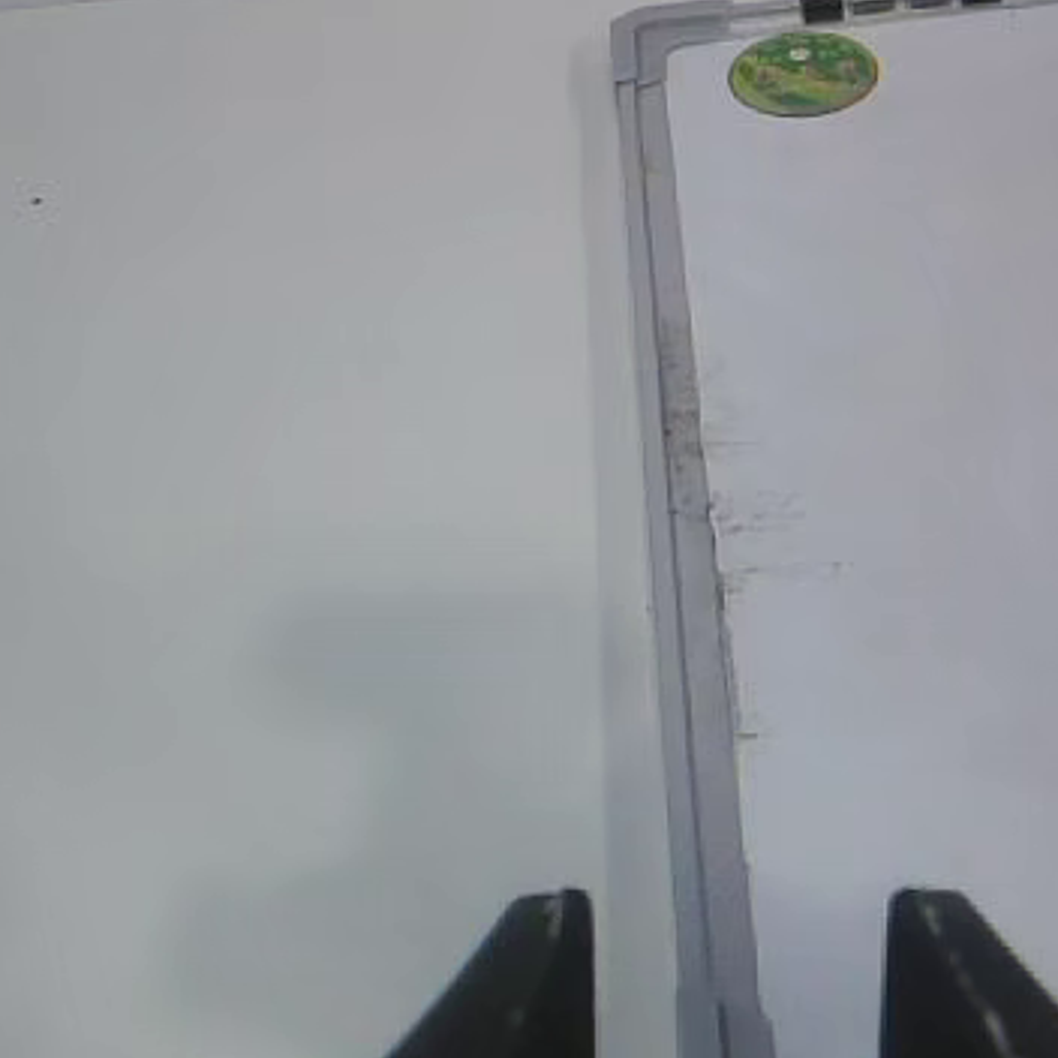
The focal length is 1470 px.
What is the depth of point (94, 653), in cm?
38.6
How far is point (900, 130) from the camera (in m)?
0.49
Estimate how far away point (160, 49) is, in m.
0.55
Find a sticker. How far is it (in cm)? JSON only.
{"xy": [801, 73], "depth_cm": 51.1}
